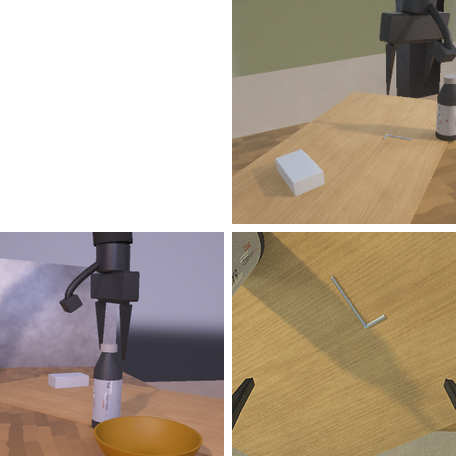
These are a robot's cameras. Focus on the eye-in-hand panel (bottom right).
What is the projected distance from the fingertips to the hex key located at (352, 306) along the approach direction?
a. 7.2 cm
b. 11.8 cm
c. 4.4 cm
b.
